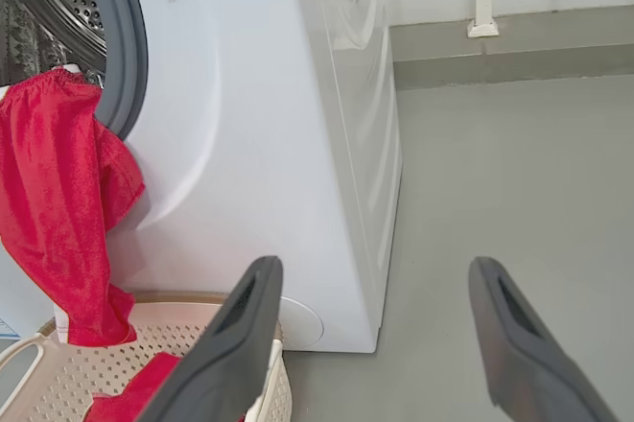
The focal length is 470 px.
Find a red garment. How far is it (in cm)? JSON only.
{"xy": [56, 174], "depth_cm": 39.8}
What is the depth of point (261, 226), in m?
0.441
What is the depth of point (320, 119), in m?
0.359
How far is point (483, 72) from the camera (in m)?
1.074
